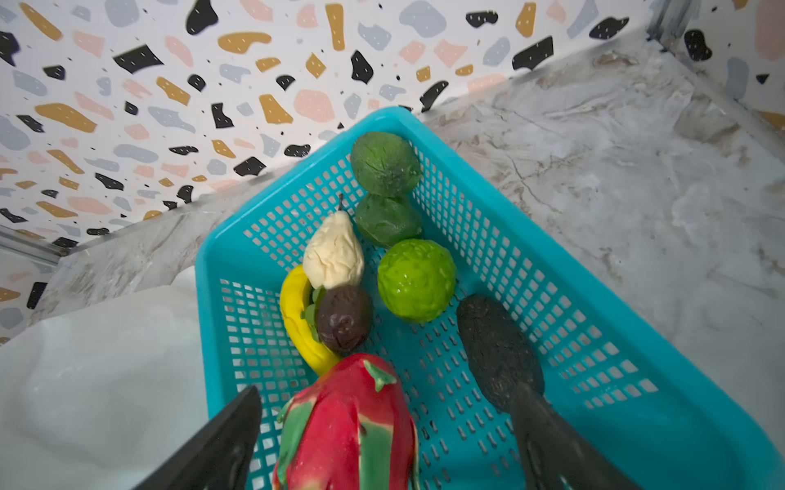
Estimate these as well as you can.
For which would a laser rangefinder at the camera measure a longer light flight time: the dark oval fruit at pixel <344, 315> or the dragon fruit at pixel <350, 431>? The dark oval fruit.
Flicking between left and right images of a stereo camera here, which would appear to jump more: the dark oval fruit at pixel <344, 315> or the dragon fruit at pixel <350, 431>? The dragon fruit.
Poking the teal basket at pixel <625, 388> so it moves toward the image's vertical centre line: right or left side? Right.
